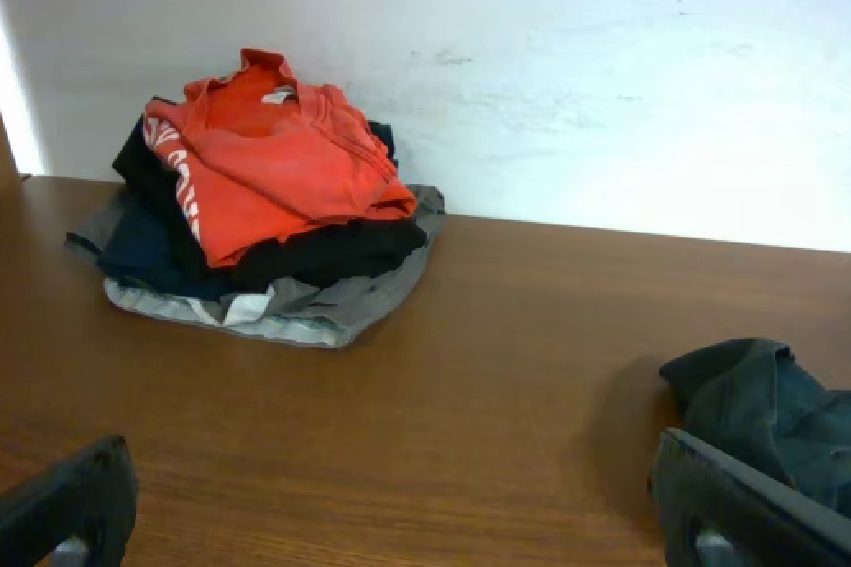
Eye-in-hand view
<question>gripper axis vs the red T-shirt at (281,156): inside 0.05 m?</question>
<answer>no</answer>
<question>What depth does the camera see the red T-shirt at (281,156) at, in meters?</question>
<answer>0.394</answer>
